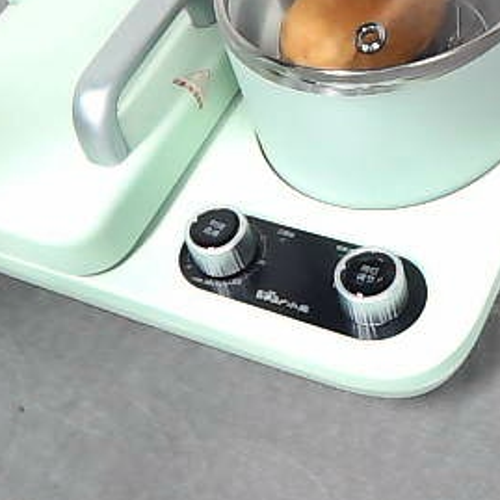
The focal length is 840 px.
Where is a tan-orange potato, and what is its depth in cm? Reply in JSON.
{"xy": [365, 13], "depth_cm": 38.7}
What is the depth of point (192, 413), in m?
0.456
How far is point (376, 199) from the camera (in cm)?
42.4
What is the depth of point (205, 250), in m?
0.418
